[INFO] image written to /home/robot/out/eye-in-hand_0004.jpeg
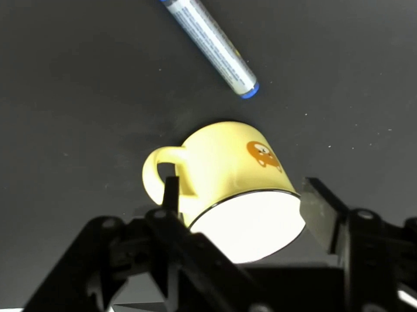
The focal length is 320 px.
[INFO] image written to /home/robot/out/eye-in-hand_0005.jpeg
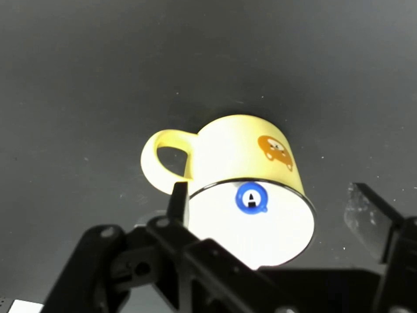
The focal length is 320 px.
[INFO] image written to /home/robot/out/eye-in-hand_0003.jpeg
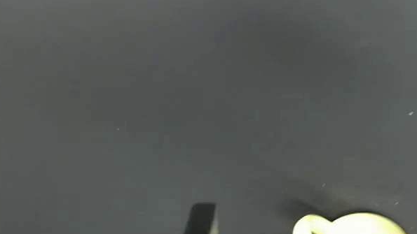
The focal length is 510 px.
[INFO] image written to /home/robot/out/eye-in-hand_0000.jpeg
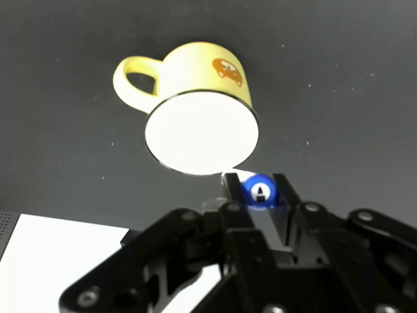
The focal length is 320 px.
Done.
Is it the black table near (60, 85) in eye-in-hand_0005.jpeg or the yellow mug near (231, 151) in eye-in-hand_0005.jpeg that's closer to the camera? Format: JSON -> {"result": "yellow mug"}
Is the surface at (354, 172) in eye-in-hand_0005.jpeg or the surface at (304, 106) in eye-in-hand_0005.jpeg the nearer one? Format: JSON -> {"result": "surface at (304, 106) in eye-in-hand_0005.jpeg"}
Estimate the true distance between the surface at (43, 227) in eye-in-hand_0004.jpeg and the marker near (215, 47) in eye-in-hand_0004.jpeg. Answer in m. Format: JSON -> {"result_m": 0.255}
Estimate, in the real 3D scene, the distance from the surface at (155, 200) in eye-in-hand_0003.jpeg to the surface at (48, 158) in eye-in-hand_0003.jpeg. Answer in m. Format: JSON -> {"result_m": 0.103}
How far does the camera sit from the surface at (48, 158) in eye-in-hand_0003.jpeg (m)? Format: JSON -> {"result_m": 0.481}
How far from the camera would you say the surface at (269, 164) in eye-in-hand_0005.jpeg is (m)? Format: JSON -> {"result_m": 0.207}
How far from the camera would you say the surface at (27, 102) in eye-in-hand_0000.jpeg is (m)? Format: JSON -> {"result_m": 0.336}
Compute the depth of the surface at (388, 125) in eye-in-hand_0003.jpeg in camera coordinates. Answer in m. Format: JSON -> {"result_m": 0.412}
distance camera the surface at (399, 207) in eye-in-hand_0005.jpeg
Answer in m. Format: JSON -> {"result_m": 0.327}
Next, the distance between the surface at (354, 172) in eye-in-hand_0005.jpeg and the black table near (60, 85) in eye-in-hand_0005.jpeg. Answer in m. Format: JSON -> {"result_m": 0.266}
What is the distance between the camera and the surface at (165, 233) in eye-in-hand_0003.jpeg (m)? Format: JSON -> {"result_m": 0.491}
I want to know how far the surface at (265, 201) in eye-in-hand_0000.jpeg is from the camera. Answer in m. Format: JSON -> {"result_m": 0.152}
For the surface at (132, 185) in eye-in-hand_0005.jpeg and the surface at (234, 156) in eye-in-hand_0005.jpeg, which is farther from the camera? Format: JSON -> {"result": "surface at (132, 185) in eye-in-hand_0005.jpeg"}
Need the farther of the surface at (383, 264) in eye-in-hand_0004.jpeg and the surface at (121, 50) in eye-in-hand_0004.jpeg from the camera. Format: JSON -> {"result": "surface at (121, 50) in eye-in-hand_0004.jpeg"}
